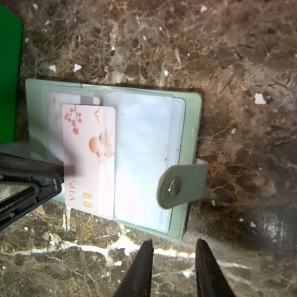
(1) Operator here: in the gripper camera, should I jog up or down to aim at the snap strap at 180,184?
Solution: Up
